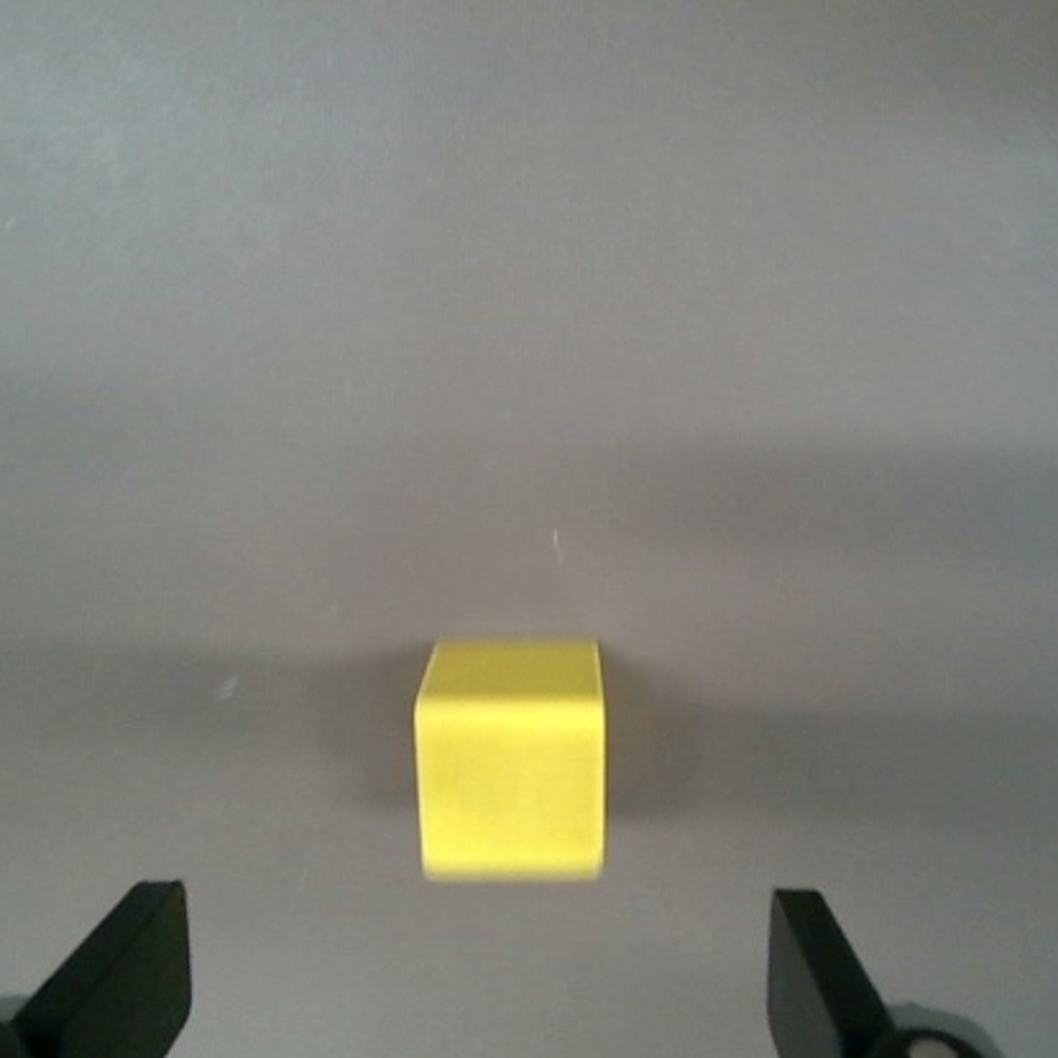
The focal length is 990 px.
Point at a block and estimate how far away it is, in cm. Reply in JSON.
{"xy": [509, 714], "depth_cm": 25.8}
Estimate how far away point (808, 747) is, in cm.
30.7
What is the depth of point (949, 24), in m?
0.25
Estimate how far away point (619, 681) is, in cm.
30.2
